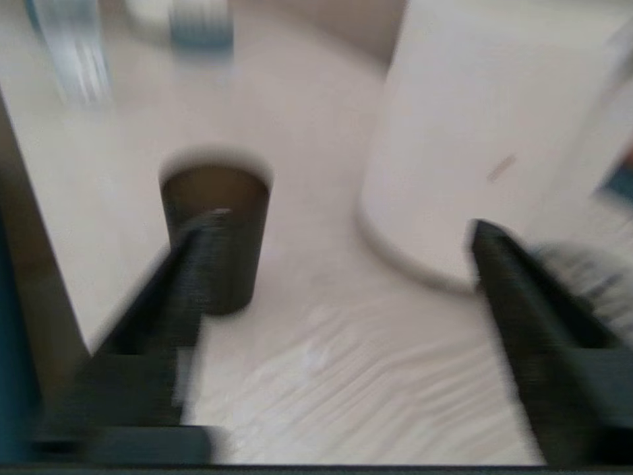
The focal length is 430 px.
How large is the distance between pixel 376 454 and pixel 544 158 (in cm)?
25.1

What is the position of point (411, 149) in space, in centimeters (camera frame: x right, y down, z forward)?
(8.5, -7.8, 38.7)

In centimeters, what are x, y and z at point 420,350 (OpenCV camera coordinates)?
(9.0, 9.8, 37.5)

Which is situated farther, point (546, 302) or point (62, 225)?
point (62, 225)

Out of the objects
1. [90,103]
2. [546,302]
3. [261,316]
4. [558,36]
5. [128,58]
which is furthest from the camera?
[128,58]

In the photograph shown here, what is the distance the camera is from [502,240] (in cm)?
12.0

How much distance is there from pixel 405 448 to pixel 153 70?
2.504ft

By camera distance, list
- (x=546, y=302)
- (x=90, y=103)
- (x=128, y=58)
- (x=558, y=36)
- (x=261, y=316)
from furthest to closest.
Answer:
(x=128, y=58), (x=90, y=103), (x=261, y=316), (x=558, y=36), (x=546, y=302)

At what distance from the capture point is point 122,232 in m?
0.435

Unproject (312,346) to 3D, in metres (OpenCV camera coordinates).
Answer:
(-0.003, 0.091, 0.361)

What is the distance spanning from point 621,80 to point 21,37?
0.981m

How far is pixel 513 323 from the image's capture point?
4.05 inches

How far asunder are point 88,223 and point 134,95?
1.127 ft

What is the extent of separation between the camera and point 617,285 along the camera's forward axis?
39.8cm

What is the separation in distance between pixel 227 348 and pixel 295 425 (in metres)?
0.084

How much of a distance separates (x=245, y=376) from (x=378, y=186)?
226 mm

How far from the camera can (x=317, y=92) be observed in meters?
0.805

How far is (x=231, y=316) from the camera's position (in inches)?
14.62

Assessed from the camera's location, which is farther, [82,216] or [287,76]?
[287,76]

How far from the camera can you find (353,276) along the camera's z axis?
437 millimetres

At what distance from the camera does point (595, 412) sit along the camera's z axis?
2.88 inches

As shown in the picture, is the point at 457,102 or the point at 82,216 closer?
the point at 457,102

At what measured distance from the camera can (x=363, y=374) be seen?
34.7 centimetres
